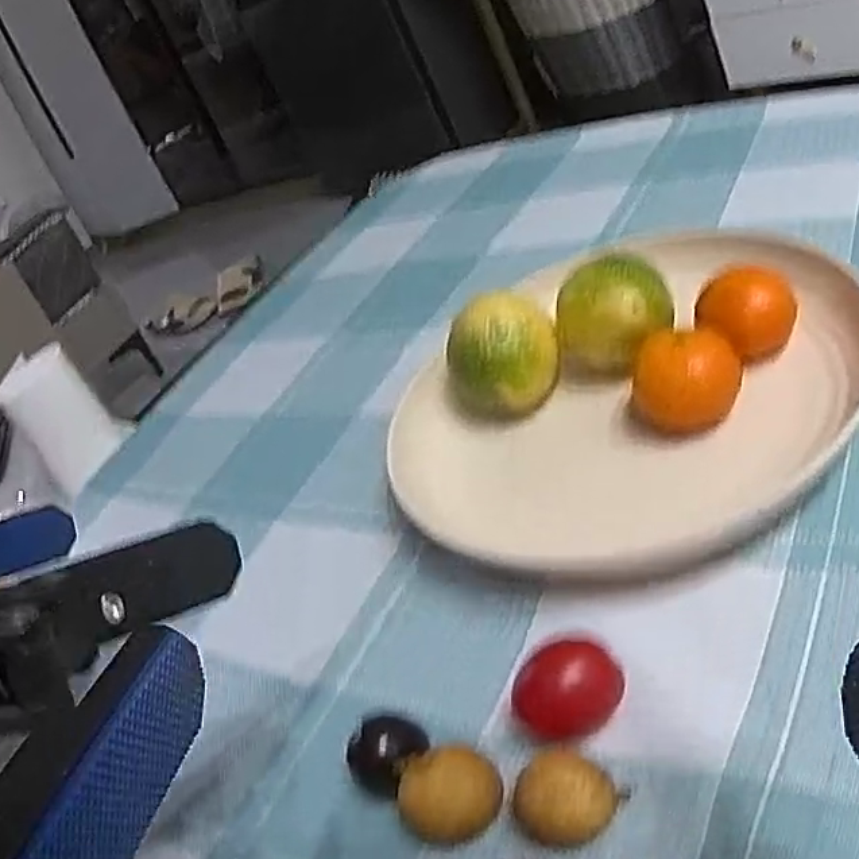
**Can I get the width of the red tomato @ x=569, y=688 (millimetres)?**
30 millimetres.

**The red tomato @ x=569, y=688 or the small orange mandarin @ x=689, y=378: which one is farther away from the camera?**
The small orange mandarin.

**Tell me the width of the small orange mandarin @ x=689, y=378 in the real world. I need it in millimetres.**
38 millimetres.

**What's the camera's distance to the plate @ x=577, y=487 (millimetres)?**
301 millimetres.

